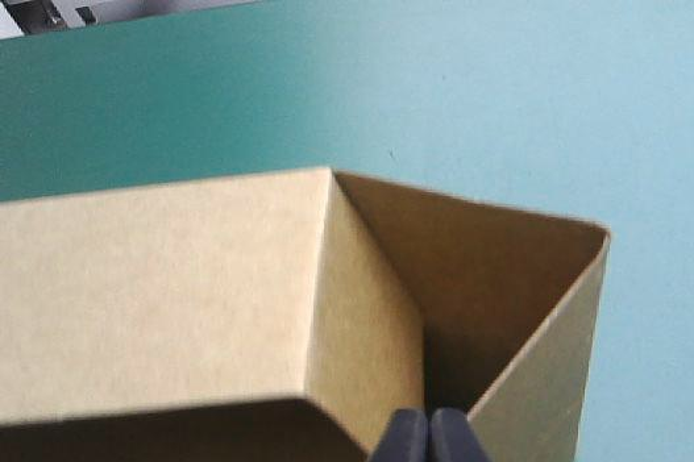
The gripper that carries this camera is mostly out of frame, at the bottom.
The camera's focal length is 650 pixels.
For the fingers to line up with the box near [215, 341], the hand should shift 6.5 centimeters to the left.
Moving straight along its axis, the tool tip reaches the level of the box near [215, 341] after 7.9 centimeters.
